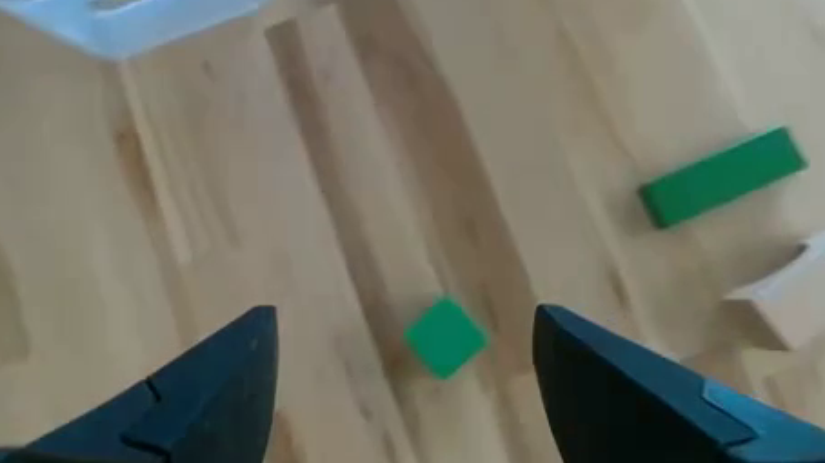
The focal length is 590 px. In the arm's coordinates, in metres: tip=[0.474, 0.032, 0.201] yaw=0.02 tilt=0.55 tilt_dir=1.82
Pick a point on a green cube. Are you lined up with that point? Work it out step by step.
Green cube: at (444, 334)
Spot straight below the gripper: (431, 332)
Gap right in the image ≈ 0.006 m
Gap up in the image ≈ -0.002 m
Image right, in the arm's axes = (cos(yaw), sin(yaw)) = (cos(0.02), sin(0.02)) = (1.000, 0.020)
Image up, in the arm's axes = (-sin(yaw), cos(yaw)) = (-0.020, 1.000)
Move = gap right × image right + gap up × image up = 0.006 × (1.000, 0.020) + (-0.002) × (-0.020, 1.000) = (0.006, -0.002) m
Target = tip + move = (0.474, 0.032) + (0.006, -0.002) = (0.480, 0.030) m
Distance to move = √(0.006² + (-0.002)²) = 0.006 m
Lined up (within 0.02 m)? 0.006 < 0.02, so yes
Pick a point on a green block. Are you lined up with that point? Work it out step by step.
Green block: at (764, 160)
Spot straight below the gripper: (431, 332)
Gap right in the image ≈ 0.167 m
Gap up in the image ≈ 0.084 m
Image right, in the arm's axes = (cos(yaw), sin(yaw)) = (cos(0.02), sin(0.02)) = (1.000, 0.020)
Image up, in the arm's axes = (-sin(yaw), cos(yaw)) = (-0.020, 1.000)
Move = gap right × image right + gap up × image up = 0.167 × (1.000, 0.020) + 0.084 × (-0.020, 1.000) = (0.165, 0.087) m
Target = tip + move = (0.474, 0.032) + (0.165, 0.087) = (0.639, 0.119) m
Distance to move = √(0.165² + 0.087²) = 0.187 m
Lined up (within 0.02 m)? 0.187 ≥ 0.02, so no
